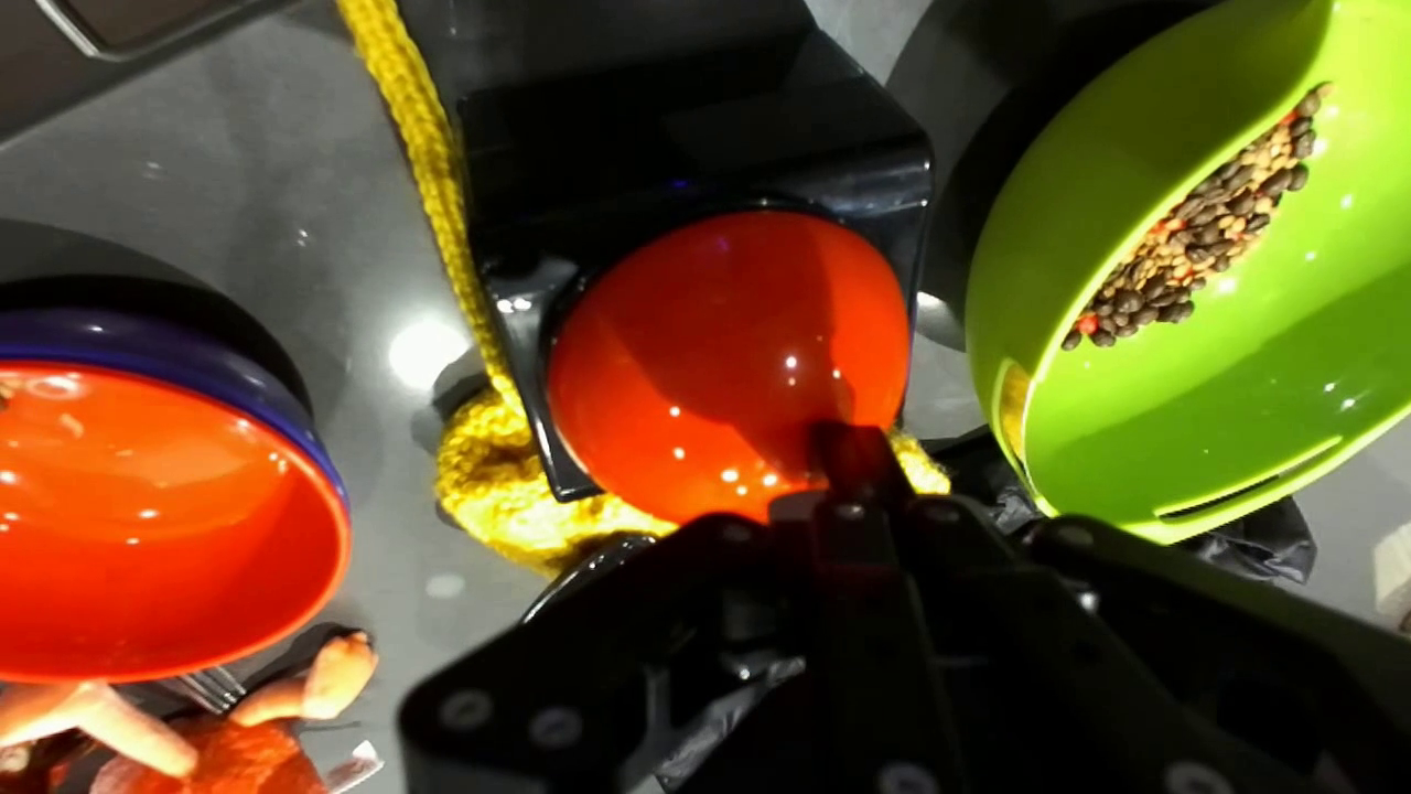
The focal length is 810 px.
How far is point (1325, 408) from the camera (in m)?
0.31
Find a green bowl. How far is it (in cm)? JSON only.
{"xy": [1169, 428], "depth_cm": 33.2}
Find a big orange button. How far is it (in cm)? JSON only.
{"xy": [732, 340], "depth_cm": 16.7}
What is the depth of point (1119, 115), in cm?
21.5
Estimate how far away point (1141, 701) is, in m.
0.08
